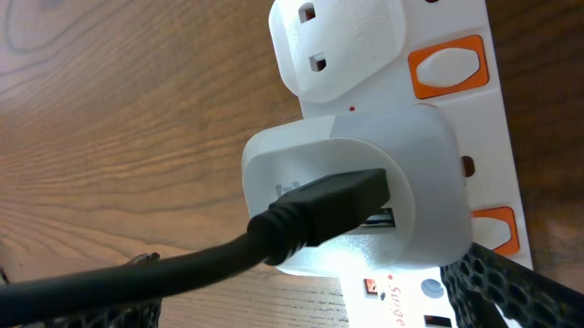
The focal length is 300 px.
Hey, which is nearer the camera, the spot at pixel <436, 87> or the spot at pixel <160, 266>? Answer in a sentence.
Comparing how far the spot at pixel <436, 87> and the spot at pixel <160, 266> are from the camera, the nearer is the spot at pixel <160, 266>.
Which is at a greater distance from the camera, the spot at pixel <50, 206> or the spot at pixel <497, 220>? Answer in a sentence.
Between the spot at pixel <50, 206> and the spot at pixel <497, 220>, the greater distance from the camera belongs to the spot at pixel <50, 206>.
I need to know: is the spot at pixel <204, 44> nearer the camera than the spot at pixel <512, 126> is? Return a boolean.
False
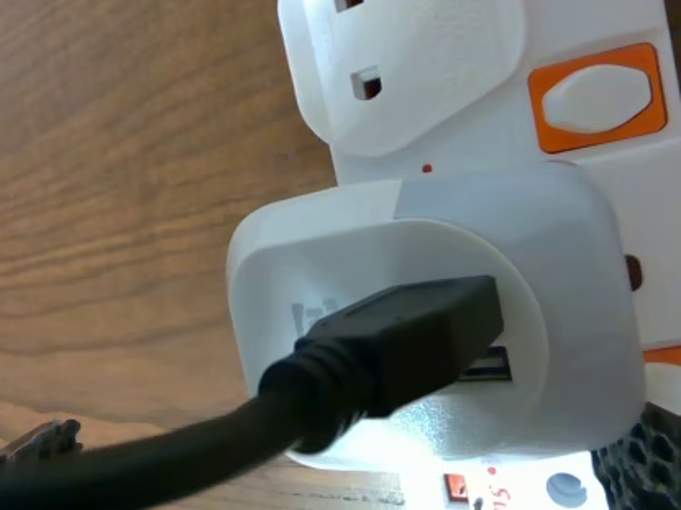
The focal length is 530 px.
Hey, which is nearer the camera, the spot at pixel <361, 72> or the spot at pixel <324, 246>? Answer in a sentence.
Comparing how far the spot at pixel <361, 72> and the spot at pixel <324, 246> are from the camera, the nearer is the spot at pixel <324, 246>.
